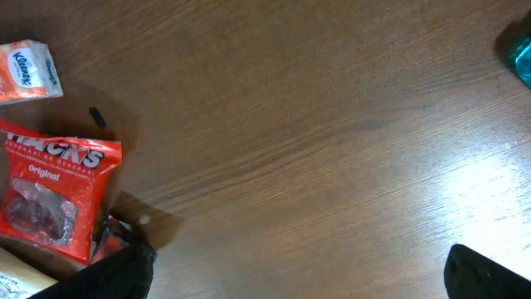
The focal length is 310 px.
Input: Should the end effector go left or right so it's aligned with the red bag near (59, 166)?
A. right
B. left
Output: B
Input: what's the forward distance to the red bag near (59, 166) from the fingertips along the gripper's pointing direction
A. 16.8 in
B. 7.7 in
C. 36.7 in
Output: B
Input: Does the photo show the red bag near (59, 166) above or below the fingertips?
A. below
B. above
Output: B
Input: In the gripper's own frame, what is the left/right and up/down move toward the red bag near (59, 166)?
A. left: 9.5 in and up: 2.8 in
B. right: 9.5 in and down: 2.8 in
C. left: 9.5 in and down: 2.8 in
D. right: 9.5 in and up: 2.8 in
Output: C
